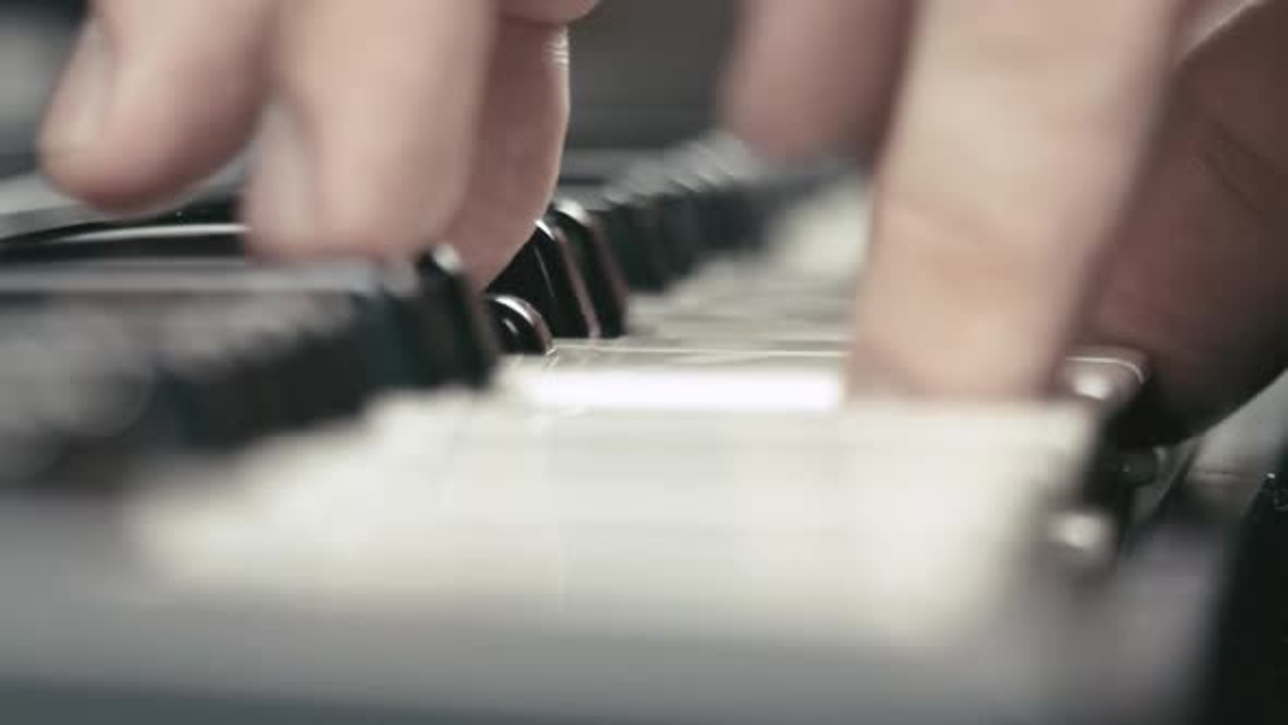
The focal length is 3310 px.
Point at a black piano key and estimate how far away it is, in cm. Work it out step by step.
Location: (597, 265)
Endpoints: (562, 199), (625, 333)
Size in the image = √((625 - 562)² + (333 - 199)²) = 148 px
True size ≈ 1.3 cm
Distance from the camera = focal length × true size / size in the image = 3310 × 1.3 / 148 = 29.1 cm
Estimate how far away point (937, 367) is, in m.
0.198
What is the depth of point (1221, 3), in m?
0.267
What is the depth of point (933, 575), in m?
0.155
